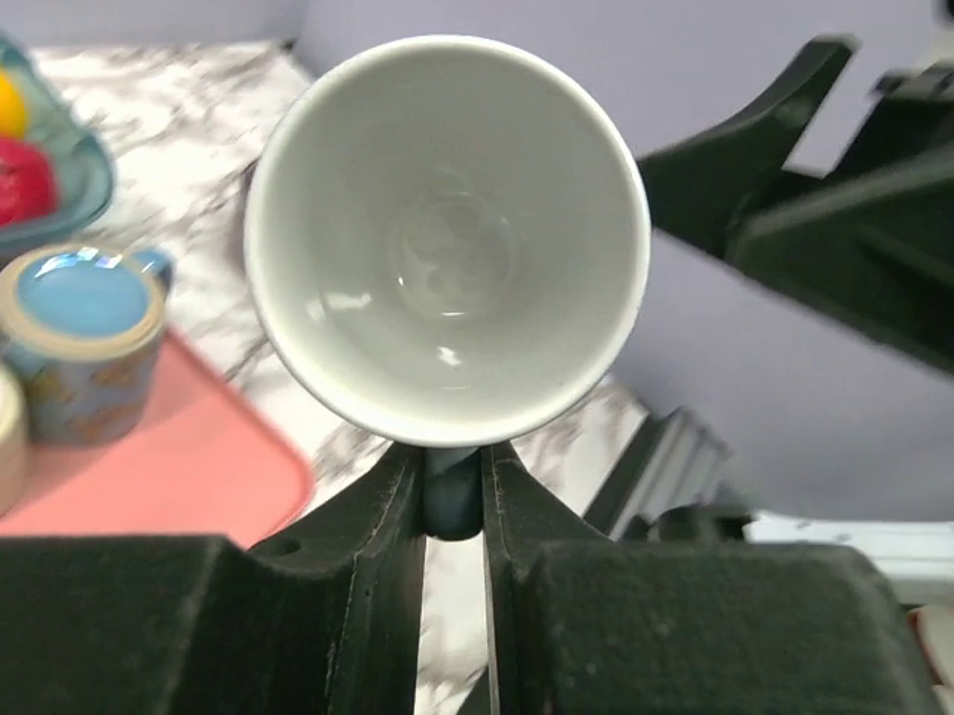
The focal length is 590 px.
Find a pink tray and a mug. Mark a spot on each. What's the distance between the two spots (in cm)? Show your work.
Pink tray: at (203, 468), depth ~ 42.3 cm
Mug: at (81, 306), depth ~ 32.6 cm
Gap across the image ~ 11.1 cm
Depth gap = 42.3 - 32.6 = 9.7 cm
Total distance = sqrt(gap across the image**2 + depth gap**2) = sqrt(11.1**2 + 9.7**2) = 14.7 cm
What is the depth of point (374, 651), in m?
0.08
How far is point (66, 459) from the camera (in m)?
0.38
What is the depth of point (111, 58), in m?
0.61
